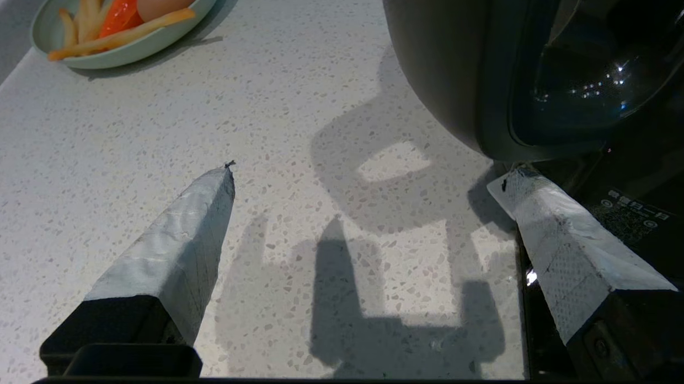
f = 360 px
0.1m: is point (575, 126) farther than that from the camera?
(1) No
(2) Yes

(1) No

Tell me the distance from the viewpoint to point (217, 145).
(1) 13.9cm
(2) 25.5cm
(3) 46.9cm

(2) 25.5cm

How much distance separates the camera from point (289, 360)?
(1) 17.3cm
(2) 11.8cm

(1) 17.3cm

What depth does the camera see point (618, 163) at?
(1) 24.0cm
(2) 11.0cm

(2) 11.0cm

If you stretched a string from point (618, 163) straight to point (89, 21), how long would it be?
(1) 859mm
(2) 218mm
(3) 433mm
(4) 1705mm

(3) 433mm

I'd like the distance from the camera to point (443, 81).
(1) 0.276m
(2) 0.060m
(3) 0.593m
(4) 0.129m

(2) 0.060m

